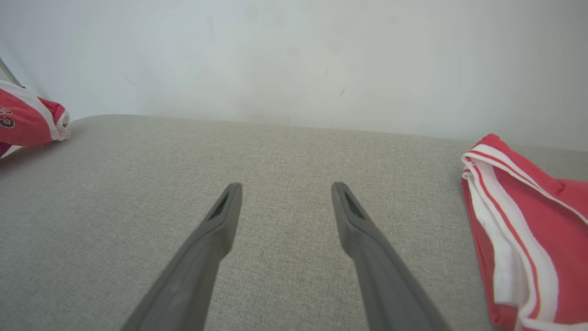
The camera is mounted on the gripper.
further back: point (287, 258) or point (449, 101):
point (449, 101)
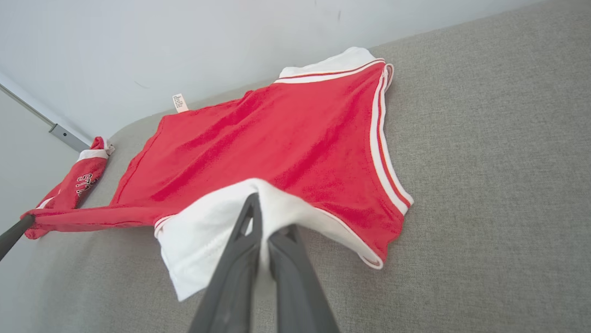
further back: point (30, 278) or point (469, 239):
point (30, 278)
